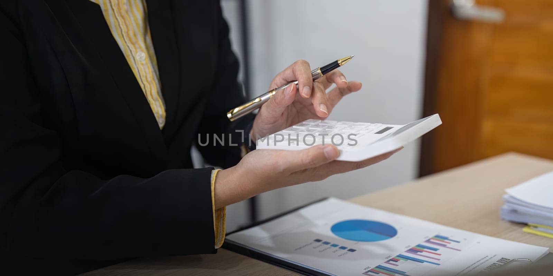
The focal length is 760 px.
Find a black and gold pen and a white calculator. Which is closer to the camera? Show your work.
Black and gold pen: pixel (271, 93), depth ≈ 76.3 cm
White calculator: pixel (349, 137), depth ≈ 65.7 cm
Depths: 65.7 < 76.3
Closer: white calculator
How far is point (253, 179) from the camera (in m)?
0.654
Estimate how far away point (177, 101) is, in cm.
82.5
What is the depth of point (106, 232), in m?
0.661
